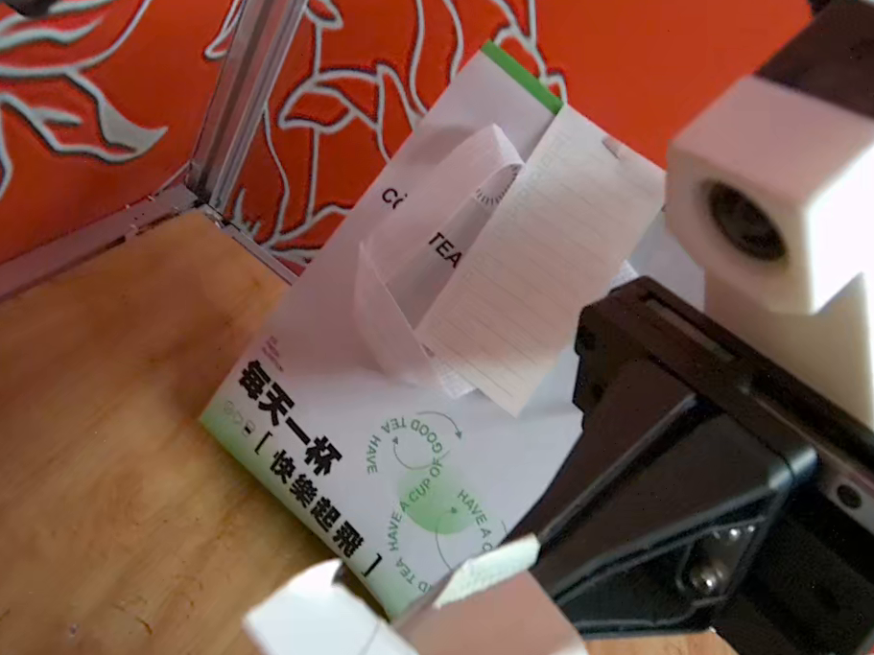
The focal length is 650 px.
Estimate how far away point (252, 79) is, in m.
0.557
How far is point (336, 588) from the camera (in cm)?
8.4
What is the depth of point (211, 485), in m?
0.408
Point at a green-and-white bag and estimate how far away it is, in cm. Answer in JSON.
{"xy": [356, 385], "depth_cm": 36.4}
